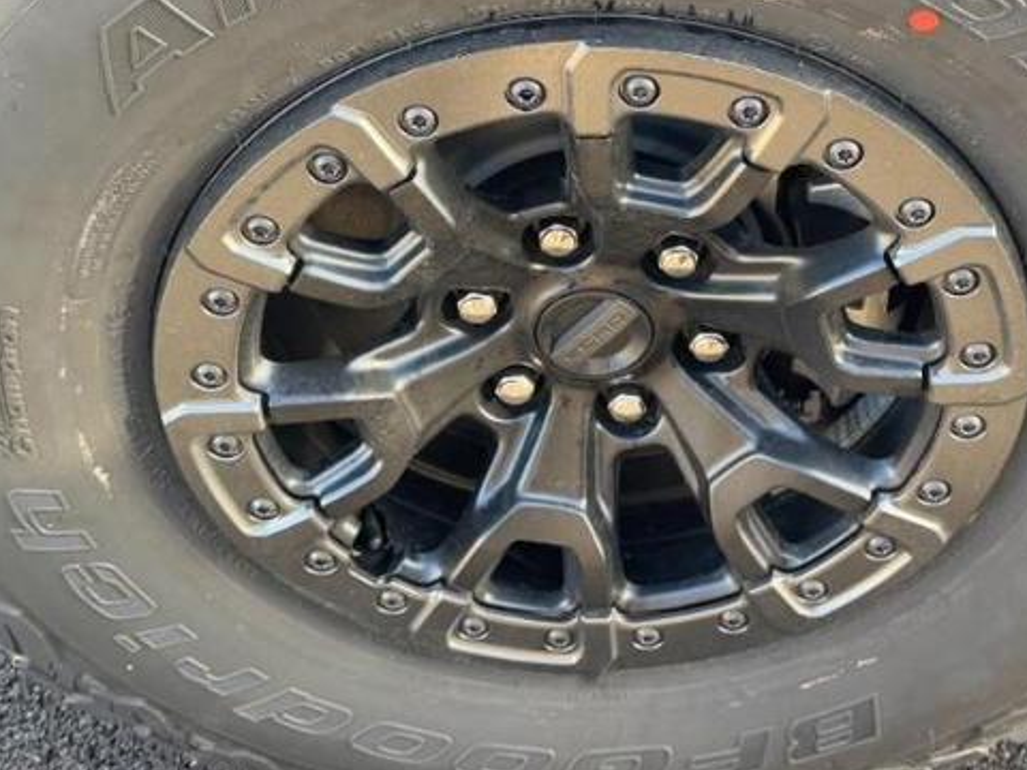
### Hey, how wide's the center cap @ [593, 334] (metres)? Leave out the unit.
0.064

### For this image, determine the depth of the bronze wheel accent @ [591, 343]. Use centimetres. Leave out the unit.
150.5

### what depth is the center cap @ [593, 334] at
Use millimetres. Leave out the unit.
1502

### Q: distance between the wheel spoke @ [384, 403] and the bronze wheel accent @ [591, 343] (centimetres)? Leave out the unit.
12.5

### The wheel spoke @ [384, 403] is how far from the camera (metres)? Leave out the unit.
1.516

